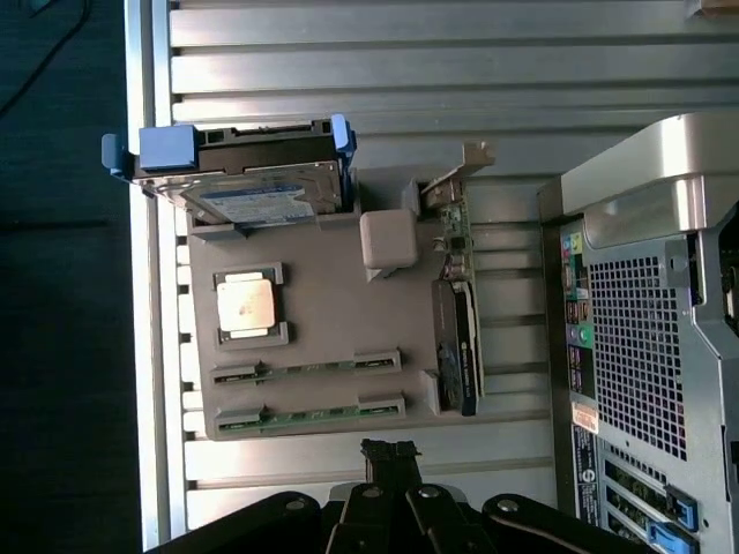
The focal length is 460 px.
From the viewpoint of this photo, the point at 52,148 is 48.6 inches away.
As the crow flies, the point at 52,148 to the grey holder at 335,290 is 49.8 inches.
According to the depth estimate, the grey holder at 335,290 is 14.5 inches from the camera.
